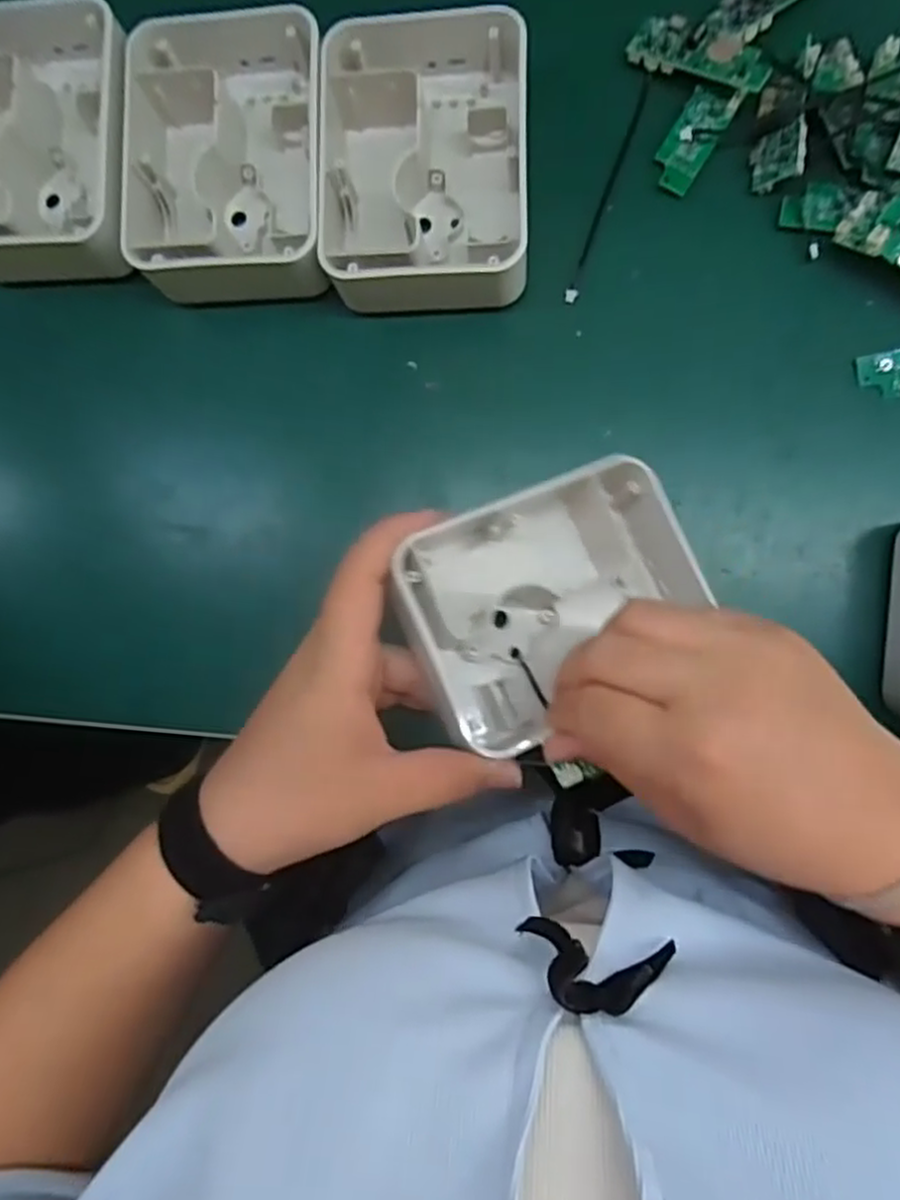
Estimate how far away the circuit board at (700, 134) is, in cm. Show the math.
Endpoints: (725, 90), (665, 191)
Physical size ≈ 5.9 cm
Size in the image = √((725 - 665)² + (191 - 90)²) = 117 px
Focal length ≈ 730 px
Depth = focal length · physical size / size in the image = 730 · 5.9 / 117 = 36.8 cm
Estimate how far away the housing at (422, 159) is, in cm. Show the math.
Endpoints: (426, 11), (426, 312)
Physical size ≈ 15.0 cm
Size in the image = 312 - 11 = 301 px
Depth = focal length · physical size / size in the image = 730 · 15.0 / 301 = 36.4 cm
